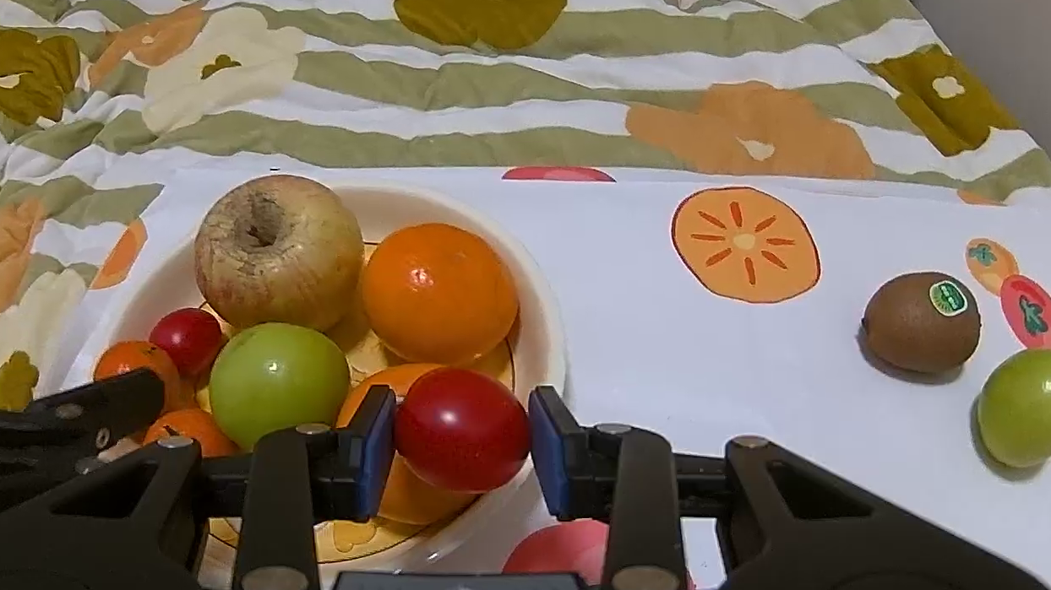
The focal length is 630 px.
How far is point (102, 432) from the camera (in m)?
0.139
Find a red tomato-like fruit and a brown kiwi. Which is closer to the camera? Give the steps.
Red tomato-like fruit: at (463, 435), depth ≈ 12.7 cm
Brown kiwi: at (923, 324), depth ≈ 22.3 cm
Compare the depths: 12.7 < 22.3
Answer: red tomato-like fruit
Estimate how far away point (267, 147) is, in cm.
71.8
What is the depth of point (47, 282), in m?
0.596
